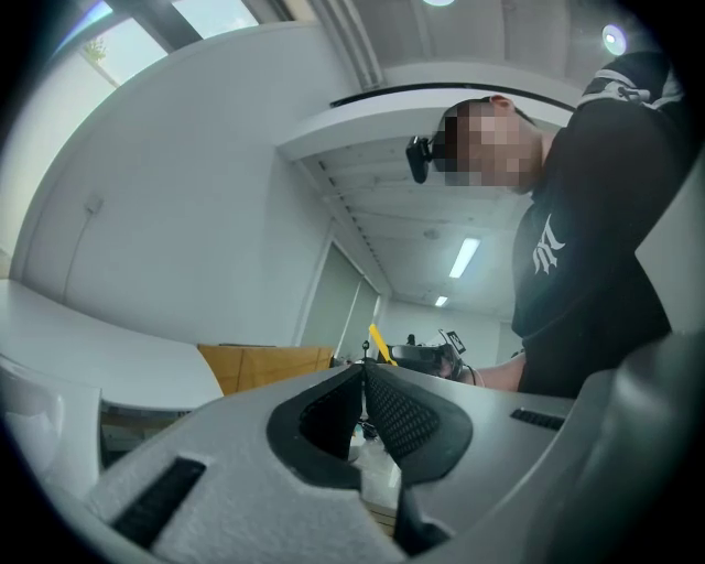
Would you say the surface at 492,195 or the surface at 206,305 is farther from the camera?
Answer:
The surface at 492,195 is farther.
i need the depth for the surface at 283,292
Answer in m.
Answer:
It's roughly 1.47m from the lens.
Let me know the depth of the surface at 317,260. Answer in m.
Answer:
It's 1.83m away.
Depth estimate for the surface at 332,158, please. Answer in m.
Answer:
The depth is 1.36m.
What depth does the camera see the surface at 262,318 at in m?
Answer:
Somewhere near 1.29m.
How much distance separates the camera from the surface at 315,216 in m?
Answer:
It's about 1.68m away.
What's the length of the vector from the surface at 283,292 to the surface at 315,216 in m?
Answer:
Close to 0.86m.
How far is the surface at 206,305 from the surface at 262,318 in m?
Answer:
Looks like 0.49m.
